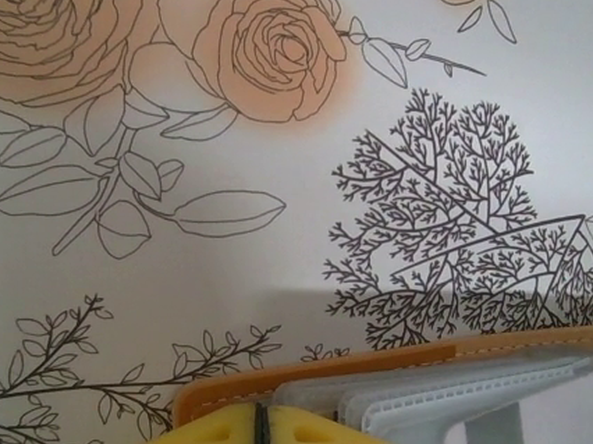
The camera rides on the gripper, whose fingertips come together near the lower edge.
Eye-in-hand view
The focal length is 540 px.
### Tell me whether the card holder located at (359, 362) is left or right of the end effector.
right

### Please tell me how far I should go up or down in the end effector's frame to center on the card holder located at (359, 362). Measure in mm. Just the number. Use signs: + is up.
+2

